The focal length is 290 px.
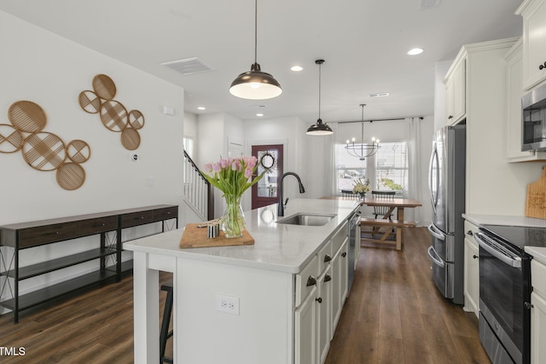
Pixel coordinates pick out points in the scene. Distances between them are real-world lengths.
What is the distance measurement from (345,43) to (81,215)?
3.68 m

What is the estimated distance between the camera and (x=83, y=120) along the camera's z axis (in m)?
3.51

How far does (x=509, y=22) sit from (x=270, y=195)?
582 centimetres

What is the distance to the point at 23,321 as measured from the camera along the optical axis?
259cm

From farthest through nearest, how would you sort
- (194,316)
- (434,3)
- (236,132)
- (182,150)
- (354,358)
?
(236,132) → (182,150) → (434,3) → (354,358) → (194,316)

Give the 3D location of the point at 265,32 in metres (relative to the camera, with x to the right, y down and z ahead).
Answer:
(-0.08, -1.60, 3.14)

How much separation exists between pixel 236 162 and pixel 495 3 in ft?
9.10

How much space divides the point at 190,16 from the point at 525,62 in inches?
113

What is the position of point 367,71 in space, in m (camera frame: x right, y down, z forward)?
(1.38, -1.62, 4.27)

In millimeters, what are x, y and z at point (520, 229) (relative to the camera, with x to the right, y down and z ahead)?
(1760, 340, 2066)

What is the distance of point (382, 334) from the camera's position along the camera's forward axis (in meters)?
2.37

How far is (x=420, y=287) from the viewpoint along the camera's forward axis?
3.37 metres

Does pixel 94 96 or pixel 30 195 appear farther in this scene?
pixel 94 96

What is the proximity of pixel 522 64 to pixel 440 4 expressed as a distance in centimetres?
87

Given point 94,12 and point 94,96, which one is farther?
point 94,96

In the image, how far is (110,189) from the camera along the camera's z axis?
3.82 metres

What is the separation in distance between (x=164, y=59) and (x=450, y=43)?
3490 millimetres

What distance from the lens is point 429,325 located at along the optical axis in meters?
2.52

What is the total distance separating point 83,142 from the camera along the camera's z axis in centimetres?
350

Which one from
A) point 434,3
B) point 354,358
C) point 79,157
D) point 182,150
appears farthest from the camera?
point 182,150

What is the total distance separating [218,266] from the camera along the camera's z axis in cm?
144

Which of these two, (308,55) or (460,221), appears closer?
(460,221)

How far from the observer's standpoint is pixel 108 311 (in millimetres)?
2768
